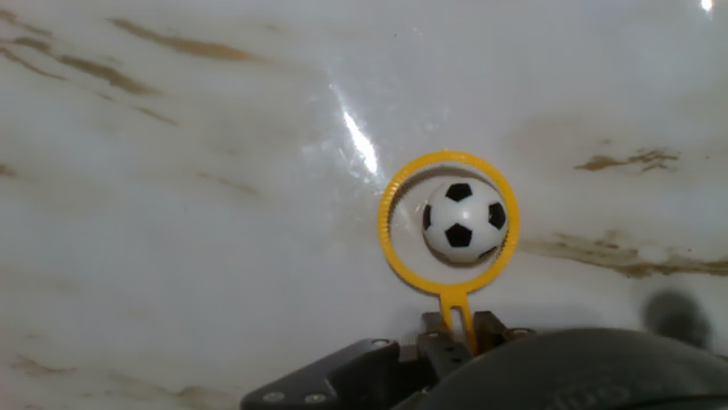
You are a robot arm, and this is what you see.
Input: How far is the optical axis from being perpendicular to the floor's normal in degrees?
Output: 86 degrees
